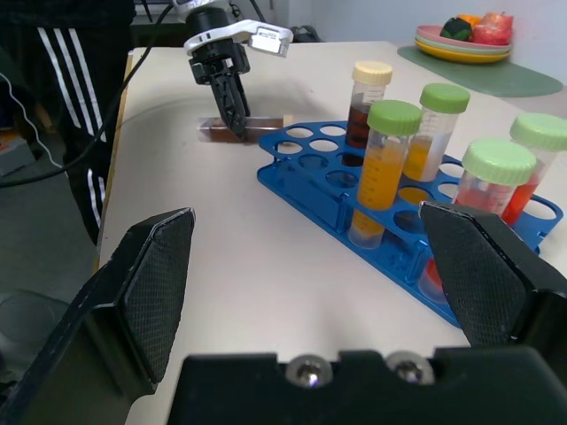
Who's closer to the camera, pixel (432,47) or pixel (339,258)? Pixel (339,258).
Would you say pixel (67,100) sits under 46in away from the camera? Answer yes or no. Yes.
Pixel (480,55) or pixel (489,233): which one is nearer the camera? Pixel (489,233).
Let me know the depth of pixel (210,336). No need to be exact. ~9in.
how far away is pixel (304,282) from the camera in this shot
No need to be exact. ~10in.
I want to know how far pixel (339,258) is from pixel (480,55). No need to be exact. ~25in.
